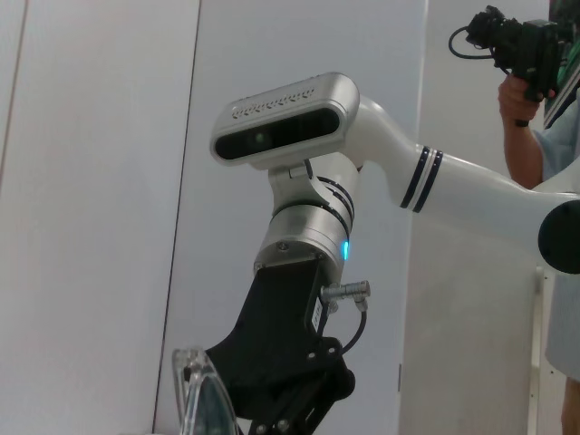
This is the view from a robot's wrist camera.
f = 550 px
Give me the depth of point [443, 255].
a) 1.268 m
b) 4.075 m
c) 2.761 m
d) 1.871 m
d)
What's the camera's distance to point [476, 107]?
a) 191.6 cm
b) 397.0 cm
a)
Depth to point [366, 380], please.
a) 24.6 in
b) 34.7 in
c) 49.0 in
b)
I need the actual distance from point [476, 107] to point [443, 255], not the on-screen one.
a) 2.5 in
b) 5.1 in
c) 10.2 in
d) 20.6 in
d)
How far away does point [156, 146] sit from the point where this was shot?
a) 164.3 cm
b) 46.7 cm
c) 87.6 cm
c)
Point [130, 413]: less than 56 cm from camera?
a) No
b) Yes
a)
